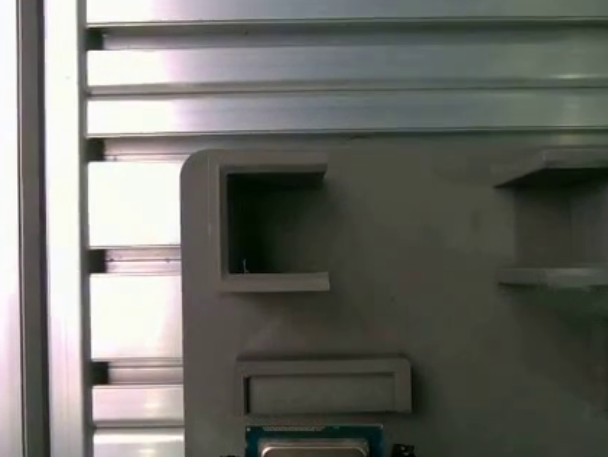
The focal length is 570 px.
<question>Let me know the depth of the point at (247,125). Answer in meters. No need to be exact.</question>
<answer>The depth is 0.21m.</answer>
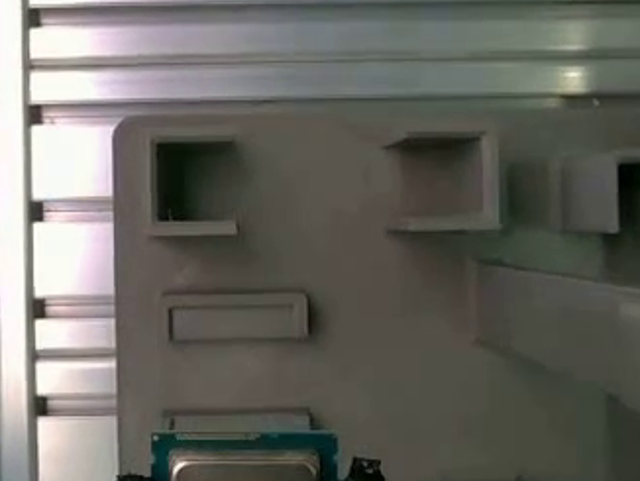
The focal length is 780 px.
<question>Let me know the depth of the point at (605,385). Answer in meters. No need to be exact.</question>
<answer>The depth is 0.22m.</answer>
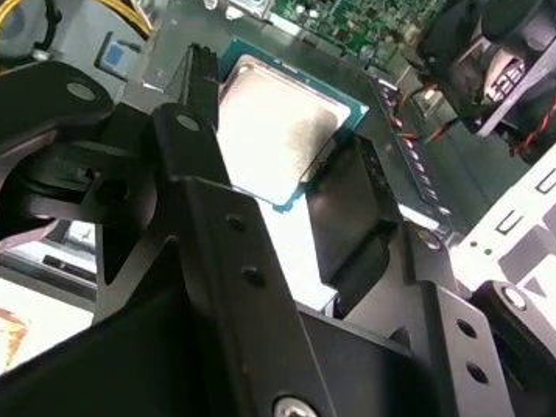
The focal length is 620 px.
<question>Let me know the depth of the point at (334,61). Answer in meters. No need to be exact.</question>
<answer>The depth is 0.36m.</answer>
